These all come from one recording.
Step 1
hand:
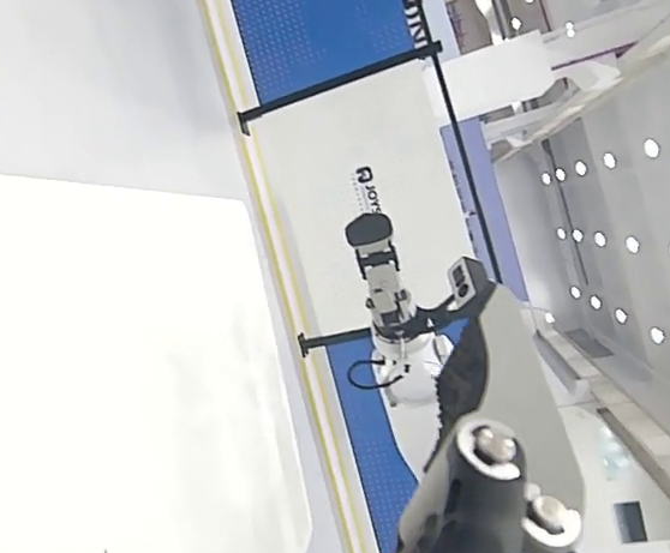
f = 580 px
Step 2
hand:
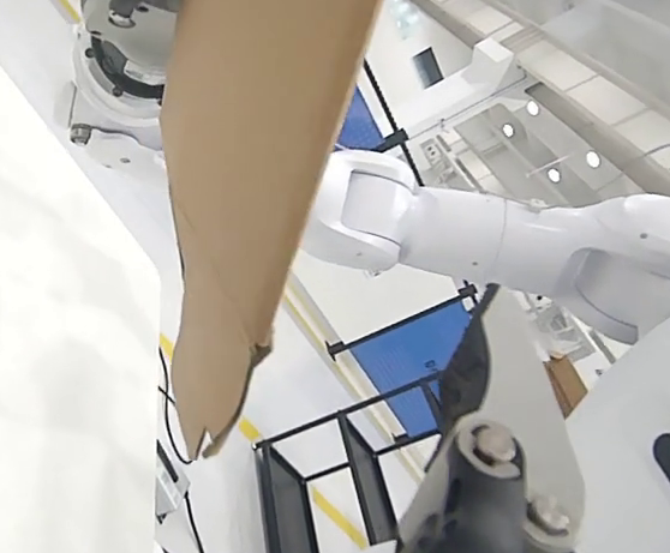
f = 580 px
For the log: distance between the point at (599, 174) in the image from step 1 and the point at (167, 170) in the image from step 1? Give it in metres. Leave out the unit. 6.11
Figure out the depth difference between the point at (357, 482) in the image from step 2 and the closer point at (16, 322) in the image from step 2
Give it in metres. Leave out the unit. 1.66
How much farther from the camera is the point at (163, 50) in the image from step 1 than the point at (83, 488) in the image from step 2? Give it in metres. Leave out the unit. 2.05
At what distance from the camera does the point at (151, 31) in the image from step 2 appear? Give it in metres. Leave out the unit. 0.24
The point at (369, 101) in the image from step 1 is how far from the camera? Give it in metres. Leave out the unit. 3.33
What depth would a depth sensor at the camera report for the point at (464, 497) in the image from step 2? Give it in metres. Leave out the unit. 0.08
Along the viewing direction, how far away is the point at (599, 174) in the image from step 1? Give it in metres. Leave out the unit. 7.15
